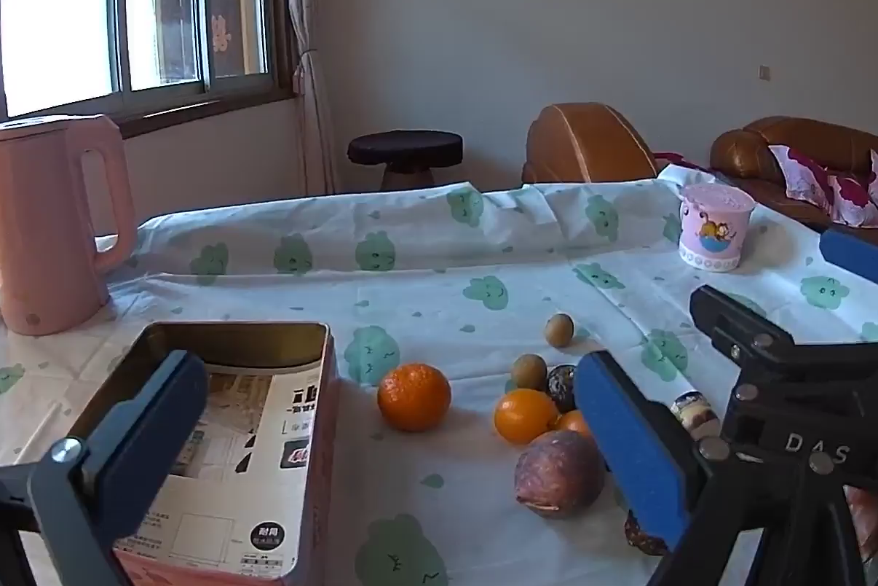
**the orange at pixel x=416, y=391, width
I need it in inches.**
1.8

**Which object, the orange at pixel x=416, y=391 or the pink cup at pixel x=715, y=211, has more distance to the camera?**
pink cup

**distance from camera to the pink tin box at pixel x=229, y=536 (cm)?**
18.3

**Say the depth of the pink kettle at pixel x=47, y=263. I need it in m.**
0.352

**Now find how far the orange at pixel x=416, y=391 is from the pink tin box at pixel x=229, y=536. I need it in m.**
0.141

